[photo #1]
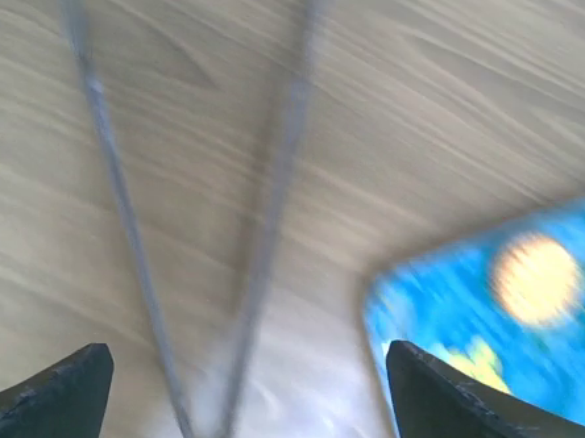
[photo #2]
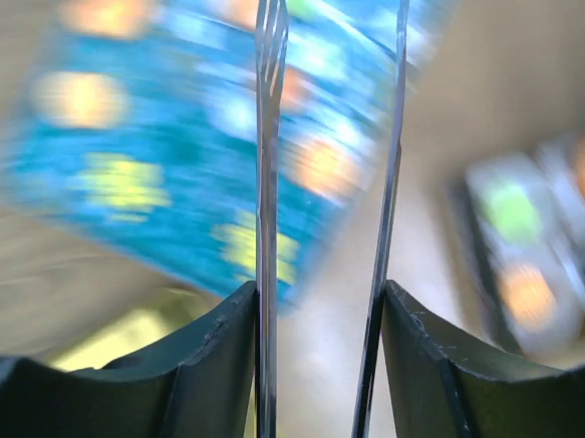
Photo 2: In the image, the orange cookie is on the left.
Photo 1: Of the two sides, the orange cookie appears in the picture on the right.
